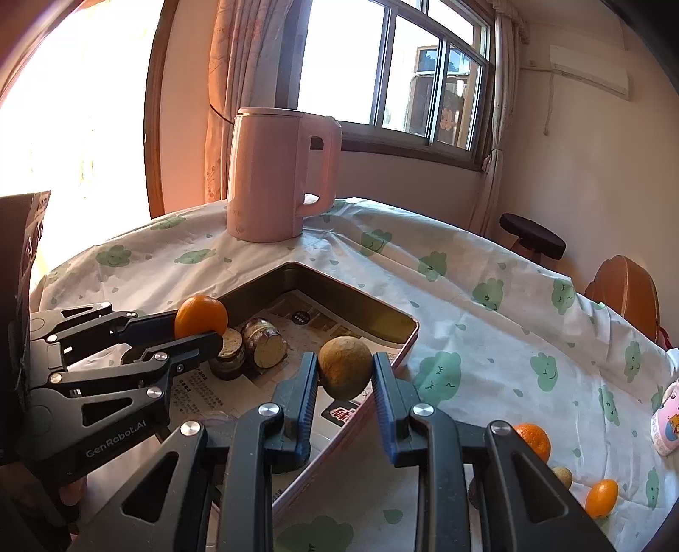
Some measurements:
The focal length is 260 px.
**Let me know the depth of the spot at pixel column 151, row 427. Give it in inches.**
3.0 in

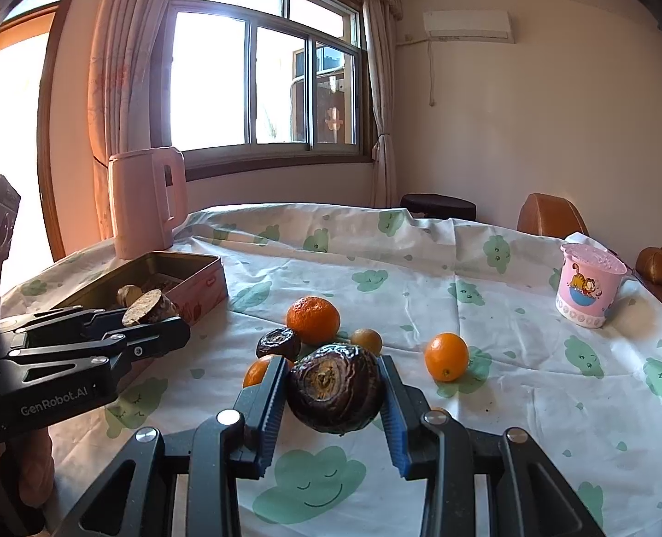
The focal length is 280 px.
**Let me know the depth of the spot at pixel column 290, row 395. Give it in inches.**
3.9 in

